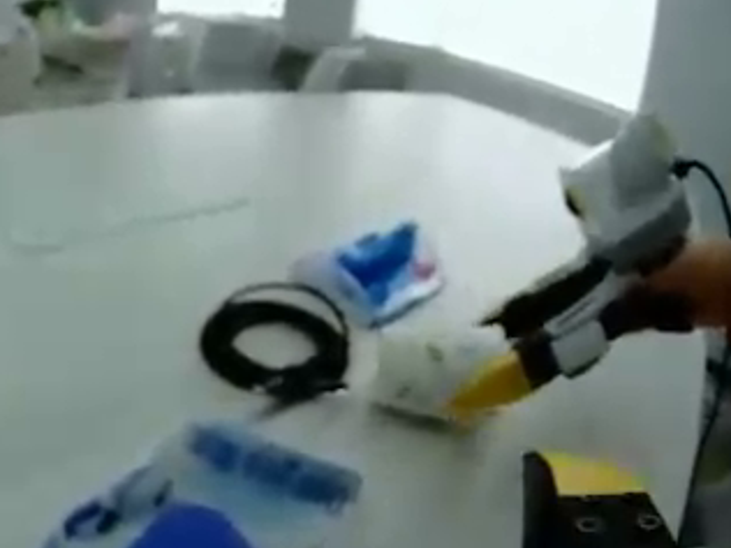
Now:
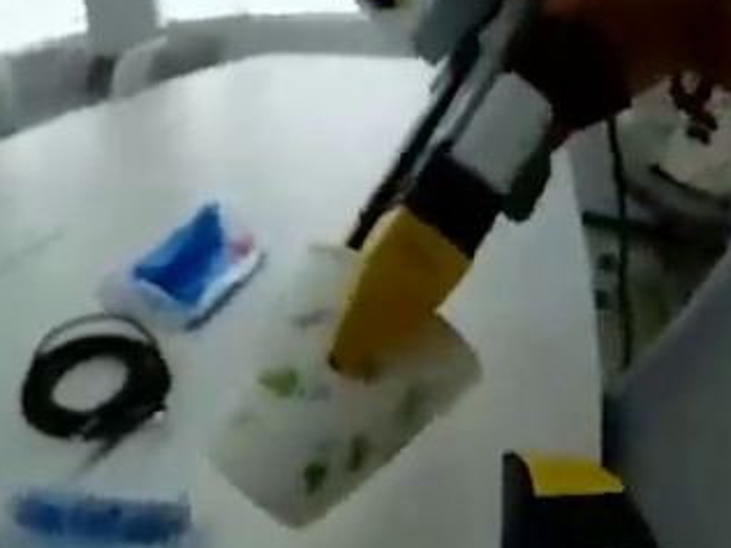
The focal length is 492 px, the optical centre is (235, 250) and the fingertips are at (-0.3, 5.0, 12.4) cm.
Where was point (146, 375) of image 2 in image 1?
[331, 355]
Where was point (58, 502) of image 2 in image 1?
[238, 442]
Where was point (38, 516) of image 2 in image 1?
[212, 450]
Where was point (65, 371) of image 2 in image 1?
[251, 326]
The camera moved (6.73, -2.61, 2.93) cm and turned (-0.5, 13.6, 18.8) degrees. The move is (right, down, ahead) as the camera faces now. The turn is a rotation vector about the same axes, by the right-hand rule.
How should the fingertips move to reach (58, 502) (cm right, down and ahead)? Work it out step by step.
In image 1: (238, 442)
Lens distortion: too large to triangulate
Depth: about 21.4 cm
Right of the camera: about -8.9 cm
Down from the camera: about 12.8 cm
Offset = (right, down, depth) - fingertips = (-8.9, 12.8, 21.4) - (-0.3, 5.0, 12.4) = (-8.6, 7.8, 9.0) cm
Between the fingers? no
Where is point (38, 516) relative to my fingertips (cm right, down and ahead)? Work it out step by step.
In image 1: (212, 450)
Lens distortion: too large to triangulate
Depth: about 21.0 cm
Right of the camera: about -10.1 cm
Down from the camera: about 13.6 cm
Offset = (right, down, depth) - fingertips = (-10.1, 13.6, 21.0) - (-0.3, 5.0, 12.4) = (-9.8, 8.6, 8.6) cm
Between the fingers? no
